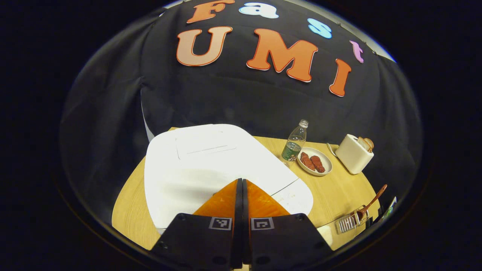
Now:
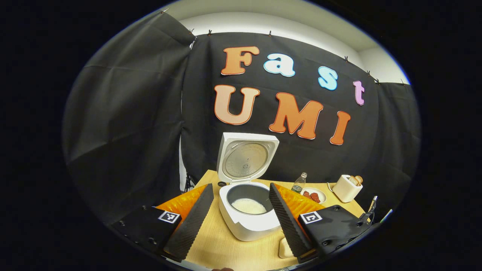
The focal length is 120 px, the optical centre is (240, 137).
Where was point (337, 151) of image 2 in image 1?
[338, 104]
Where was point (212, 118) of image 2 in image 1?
[175, 66]
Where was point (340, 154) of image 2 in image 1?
[341, 108]
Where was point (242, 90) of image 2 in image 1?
[210, 30]
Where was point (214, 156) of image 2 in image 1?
[183, 111]
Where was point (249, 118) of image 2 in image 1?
[219, 55]
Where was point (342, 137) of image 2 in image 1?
[343, 88]
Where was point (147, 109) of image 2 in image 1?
[103, 73]
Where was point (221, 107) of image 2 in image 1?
[184, 51]
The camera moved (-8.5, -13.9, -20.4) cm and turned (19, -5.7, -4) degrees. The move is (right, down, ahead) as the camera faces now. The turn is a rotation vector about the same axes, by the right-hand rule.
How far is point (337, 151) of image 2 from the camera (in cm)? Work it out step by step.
Same point in image 1: (338, 104)
Lens distortion: too large to triangulate
Depth by eye ≈ 75.2 cm
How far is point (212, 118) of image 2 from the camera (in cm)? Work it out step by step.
Same point in image 1: (175, 66)
Lens distortion: too large to triangulate
Depth by eye ≈ 87.1 cm
